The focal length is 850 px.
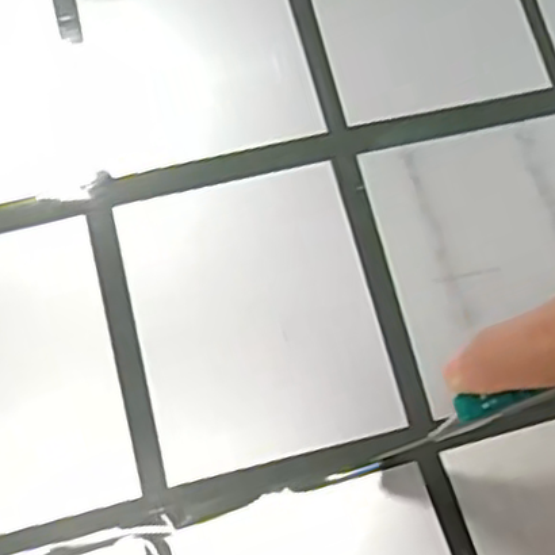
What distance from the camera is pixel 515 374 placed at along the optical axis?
19.4 cm

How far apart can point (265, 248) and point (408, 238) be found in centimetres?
5.0

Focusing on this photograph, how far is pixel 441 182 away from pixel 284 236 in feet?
0.20

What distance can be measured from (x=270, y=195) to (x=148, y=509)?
0.12 metres

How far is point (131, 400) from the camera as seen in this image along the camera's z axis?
277 millimetres

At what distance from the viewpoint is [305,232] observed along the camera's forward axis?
11.84 inches

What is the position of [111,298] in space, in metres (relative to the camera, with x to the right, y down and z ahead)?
(-0.056, 0.007, 0.290)

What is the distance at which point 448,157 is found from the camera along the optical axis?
1.015 feet

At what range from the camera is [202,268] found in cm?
29.7

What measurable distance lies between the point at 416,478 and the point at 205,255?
0.10 meters

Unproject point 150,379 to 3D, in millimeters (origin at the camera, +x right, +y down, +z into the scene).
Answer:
(-42, 34, 281)

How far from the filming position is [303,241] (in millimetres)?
300

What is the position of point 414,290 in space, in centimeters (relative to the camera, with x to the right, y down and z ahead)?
(4.8, 0.5, 29.2)

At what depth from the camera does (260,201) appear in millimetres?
307

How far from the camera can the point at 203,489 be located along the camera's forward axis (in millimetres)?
273

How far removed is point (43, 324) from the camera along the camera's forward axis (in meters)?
0.32
